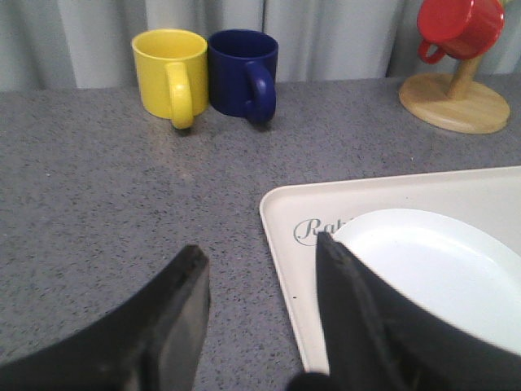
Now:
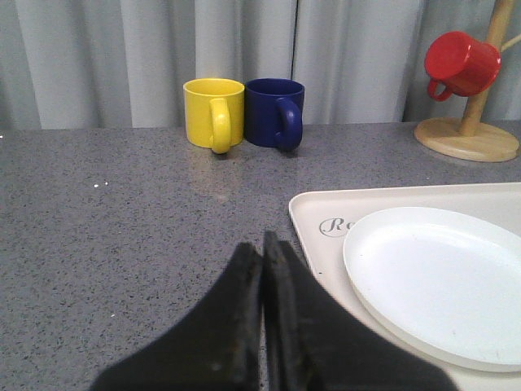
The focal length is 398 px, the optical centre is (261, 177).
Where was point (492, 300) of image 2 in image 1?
[475, 326]
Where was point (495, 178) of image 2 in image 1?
[483, 157]
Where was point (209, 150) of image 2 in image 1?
[169, 122]
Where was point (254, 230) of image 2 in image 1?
[221, 237]
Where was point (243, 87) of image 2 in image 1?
[206, 45]
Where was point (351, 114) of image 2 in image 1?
[330, 66]
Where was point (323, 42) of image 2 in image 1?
out of view
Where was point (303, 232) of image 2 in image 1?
[275, 240]
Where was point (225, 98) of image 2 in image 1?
[184, 62]
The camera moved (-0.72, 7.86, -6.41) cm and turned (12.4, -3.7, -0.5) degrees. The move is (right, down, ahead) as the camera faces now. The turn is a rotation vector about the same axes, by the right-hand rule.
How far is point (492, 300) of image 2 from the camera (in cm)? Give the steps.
In image 1: (475, 326)
Lens distortion: small
Corrected for the turn = (475, 326) rotated by (-12.4, 3.7, 0.5) degrees = (536, 446)
Disparity in y = 446 − 300 = 146 px
Pixels from centre = 446 − 177 = 269 px
Depth = (focal length × move down − pixels from centre × move ahead) ÷ disparity = (398 × 7.86 − 269 × (-6.41)) ÷ 146 = (3128.28 − (-1724.29)) ÷ 146 = 4852.57 ÷ 146 = 33.2 cm
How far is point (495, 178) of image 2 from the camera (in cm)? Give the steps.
In image 1: (483, 157)
Lens distortion: small
Corrected for the turn = (483, 157) rotated by (-12.4, 3.7, 0.5) degrees = (521, 247)
Disparity in y = 247 − 178 = 69 px
Pixels from centre = 247 − 177 = 70 px
Depth = (focal length × move down − pixels from centre × move ahead) ÷ disparity = (398 × 7.86 − 70 × (-6.41)) ÷ 69 = (3128.28 − (-448.7)) ÷ 69 = 3576.98 ÷ 69 = 51.8 cm
